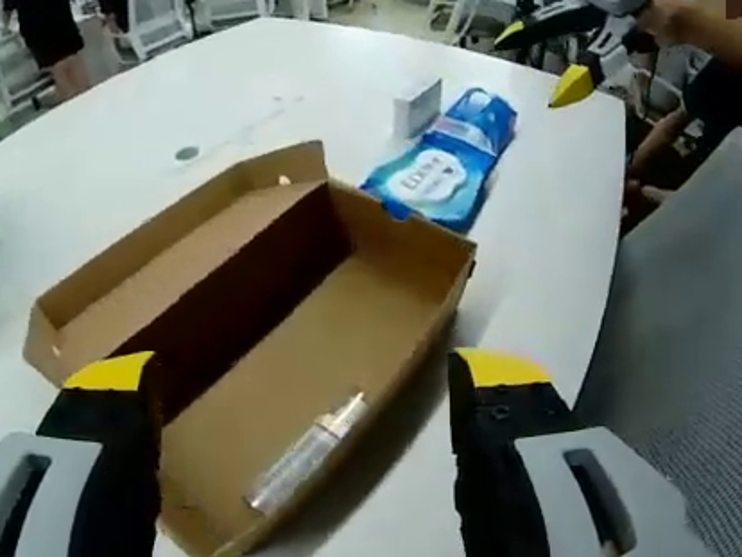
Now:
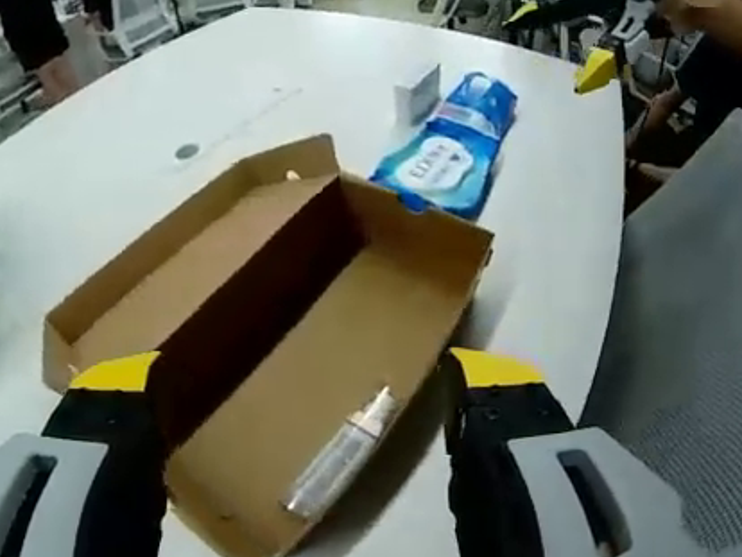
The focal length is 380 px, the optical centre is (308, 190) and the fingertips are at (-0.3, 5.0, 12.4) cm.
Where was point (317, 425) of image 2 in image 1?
[289, 425]
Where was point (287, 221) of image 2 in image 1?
[270, 223]
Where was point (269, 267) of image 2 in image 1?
[250, 268]
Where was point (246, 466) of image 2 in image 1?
[215, 461]
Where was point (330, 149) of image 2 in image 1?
[320, 155]
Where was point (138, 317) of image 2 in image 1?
[122, 309]
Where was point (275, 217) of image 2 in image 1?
[259, 219]
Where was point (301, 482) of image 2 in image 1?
[267, 481]
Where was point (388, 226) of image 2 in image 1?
[373, 233]
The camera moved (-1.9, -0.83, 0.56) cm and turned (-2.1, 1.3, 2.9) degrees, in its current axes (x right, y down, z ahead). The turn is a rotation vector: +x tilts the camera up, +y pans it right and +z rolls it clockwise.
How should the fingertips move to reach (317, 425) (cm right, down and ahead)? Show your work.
Match in image 1: (289, 425)
Lens distortion: too large to triangulate
Depth ≈ 25.7 cm
Right of the camera ≈ 0.7 cm
Down from the camera ≈ 18.6 cm
From the fingertips = (right, down, depth) − fingertips = (0.7, 18.6, 25.7) − (-0.3, 5.0, 12.4) = (1.0, 13.6, 13.3) cm
Between the fingers? no
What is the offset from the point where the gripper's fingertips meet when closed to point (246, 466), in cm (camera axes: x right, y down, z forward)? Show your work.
Match in image 1: (215, 461)
Lens distortion: too large to triangulate
Depth ≈ 23.4 cm
Right of the camera ≈ -4.8 cm
Down from the camera ≈ 21.5 cm
From the fingertips = (right, down, depth) − fingertips = (-4.8, 21.5, 23.4) − (-0.3, 5.0, 12.4) = (-4.5, 16.5, 11.0) cm
Between the fingers? no
